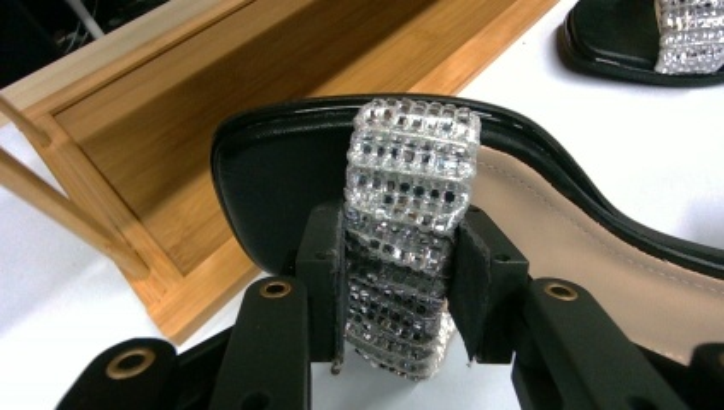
quick q: the surface at 518,55 under 50 cm from the cam? Return JSON. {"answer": true}
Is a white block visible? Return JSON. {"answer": false}
Distance between the surface at 632,110 and the surface at 461,385 please
[cm] Return JSON. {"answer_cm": 18.5}
